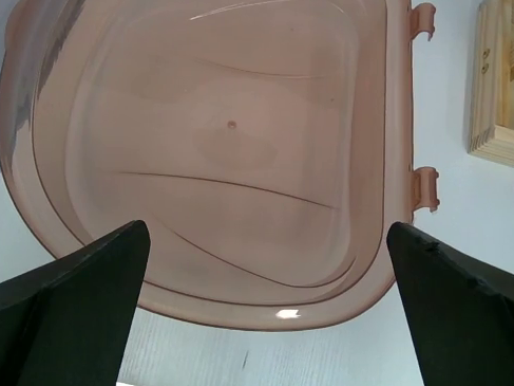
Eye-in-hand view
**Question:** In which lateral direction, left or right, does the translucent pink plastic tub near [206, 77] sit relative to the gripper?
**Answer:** Going by the photo, left.

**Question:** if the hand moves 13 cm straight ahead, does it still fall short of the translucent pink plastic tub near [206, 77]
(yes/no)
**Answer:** Yes.

